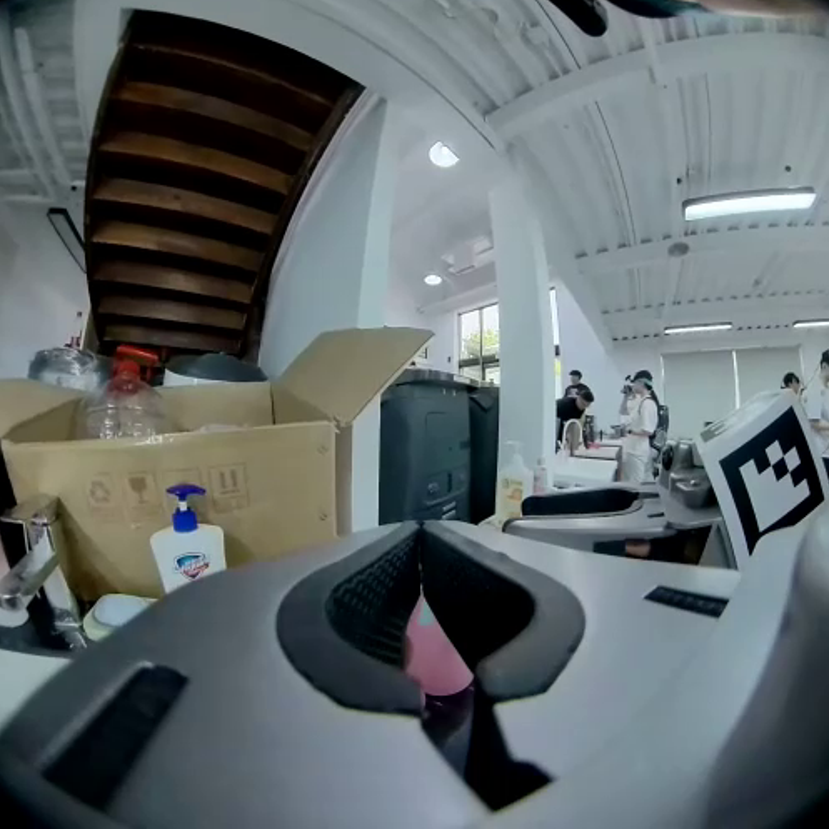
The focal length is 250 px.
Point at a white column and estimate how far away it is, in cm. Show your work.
Location: (522, 344)
Edge pixels: (499, 325), (551, 323)
Apparent span = √((551 − 499)² + (325 − 323)²) = 52 px
Physical span ≈ 25.9 cm
Depth = focal length × physical span / apparent span = 250 × 25.9 / 52 = 124.5 cm
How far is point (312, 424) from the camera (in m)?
0.356
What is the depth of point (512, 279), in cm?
120.9
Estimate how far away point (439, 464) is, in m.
1.015
